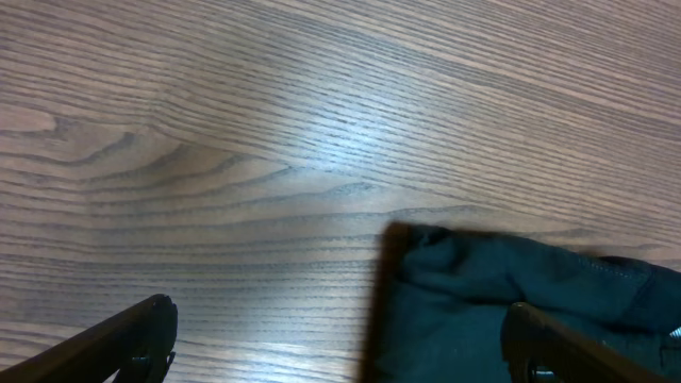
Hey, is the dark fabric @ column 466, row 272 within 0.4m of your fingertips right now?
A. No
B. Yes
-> B
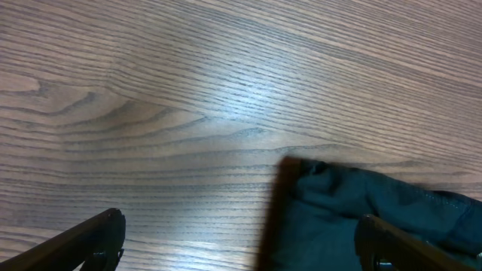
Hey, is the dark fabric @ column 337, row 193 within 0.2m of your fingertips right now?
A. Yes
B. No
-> A
